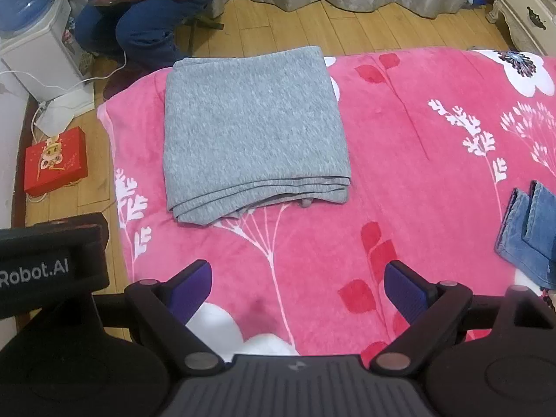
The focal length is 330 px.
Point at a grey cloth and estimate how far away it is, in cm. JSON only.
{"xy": [256, 133], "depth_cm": 41.5}
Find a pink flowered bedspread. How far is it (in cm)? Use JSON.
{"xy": [445, 129], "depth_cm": 50.0}
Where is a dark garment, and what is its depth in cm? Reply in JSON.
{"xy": [134, 29], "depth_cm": 65.3}
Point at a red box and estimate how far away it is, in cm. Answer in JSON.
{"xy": [55, 162], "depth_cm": 86.5}
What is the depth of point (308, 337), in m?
0.380
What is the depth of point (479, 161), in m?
0.487
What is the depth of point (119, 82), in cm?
100.9
